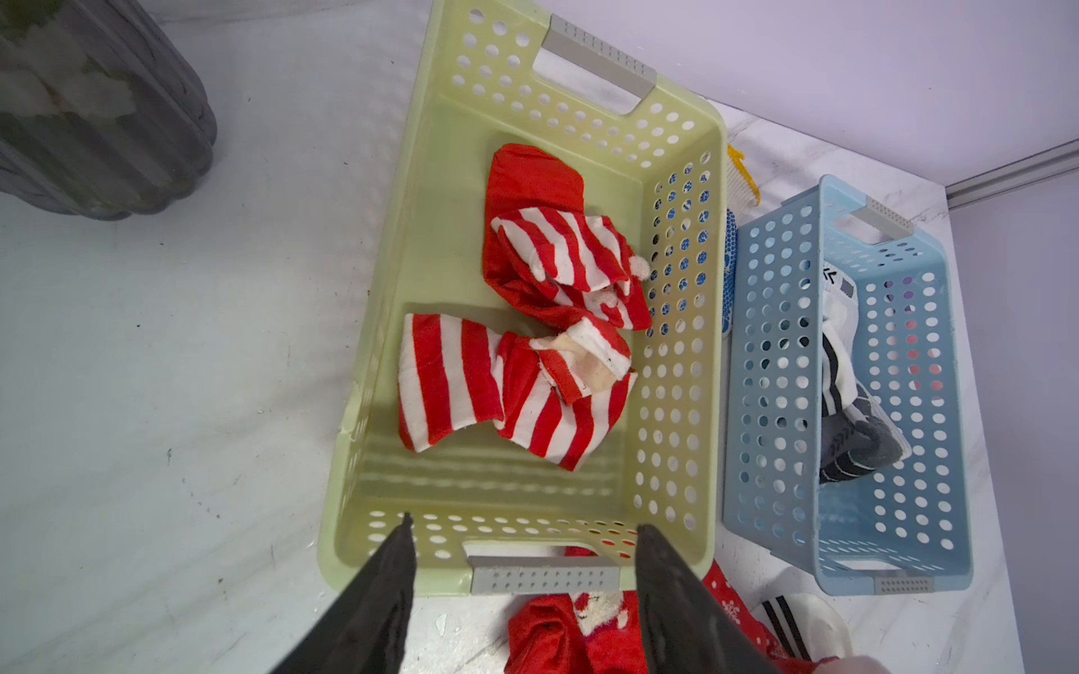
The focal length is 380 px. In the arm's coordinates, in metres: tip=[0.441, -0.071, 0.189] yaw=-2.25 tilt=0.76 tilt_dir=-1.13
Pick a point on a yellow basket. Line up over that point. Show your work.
Yellow basket: pixel (373, 326)
Where the gripper would land: (434, 465)
Error right in the picture ≈ -0.041 m
Error up in the picture ≈ 0.067 m
Picture right, in the arm's axes = (cos(yaw), sin(yaw)) = (cos(-2.25), sin(-2.25)) = (-0.628, -0.778)
Picture up, in the arm's axes = (-sin(yaw), cos(yaw)) = (0.778, -0.628)
Move = error right × picture right + error up × picture up = -0.041 × (-0.628, -0.778) + 0.067 × (0.778, -0.628) = (0.078, -0.010) m
New position = tip + move = (0.441, -0.071) + (0.078, -0.010) = (0.519, -0.081) m
Length of the move = √(0.078² + (-0.010)²) = 0.079 m
Lined up already (within 0.02 m)? 0.079 ≥ 0.02, so no
